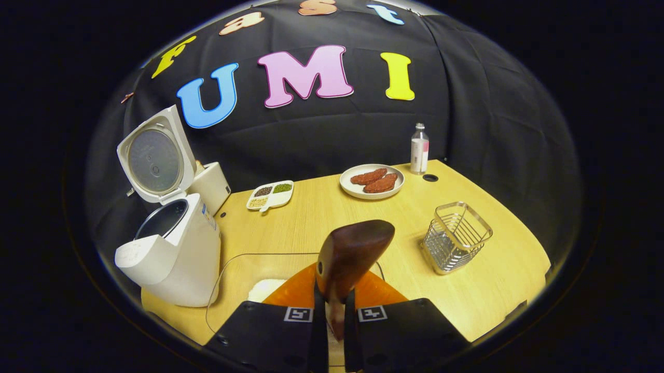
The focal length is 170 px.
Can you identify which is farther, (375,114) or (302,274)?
(375,114)

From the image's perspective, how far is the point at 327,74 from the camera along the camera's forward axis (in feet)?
1.693

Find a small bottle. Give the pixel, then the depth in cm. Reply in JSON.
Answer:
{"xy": [419, 150], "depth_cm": 50.3}

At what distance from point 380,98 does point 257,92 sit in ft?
1.712

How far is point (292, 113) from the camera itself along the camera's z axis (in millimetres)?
583

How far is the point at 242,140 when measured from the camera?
1.948 feet

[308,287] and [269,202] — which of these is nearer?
[308,287]

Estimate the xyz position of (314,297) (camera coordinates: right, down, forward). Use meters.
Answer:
(-0.011, 0.072, 0.080)

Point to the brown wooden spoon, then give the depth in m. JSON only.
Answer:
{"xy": [350, 254], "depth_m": 0.068}

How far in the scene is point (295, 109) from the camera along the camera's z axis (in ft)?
1.887

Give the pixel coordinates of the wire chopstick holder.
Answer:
(455,237)

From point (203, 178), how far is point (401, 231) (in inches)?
24.26

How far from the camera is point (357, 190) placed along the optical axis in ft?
1.657

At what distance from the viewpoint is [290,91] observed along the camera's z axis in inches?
20.89

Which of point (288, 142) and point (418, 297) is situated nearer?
point (418, 297)

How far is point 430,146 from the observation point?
807mm

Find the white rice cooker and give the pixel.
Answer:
(174, 248)

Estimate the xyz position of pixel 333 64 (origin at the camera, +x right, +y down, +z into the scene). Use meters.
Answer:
(0.003, -0.582, 0.492)

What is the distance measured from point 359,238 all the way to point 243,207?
0.543 m

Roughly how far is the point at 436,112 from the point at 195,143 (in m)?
1.229

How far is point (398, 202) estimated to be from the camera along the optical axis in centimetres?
43.2
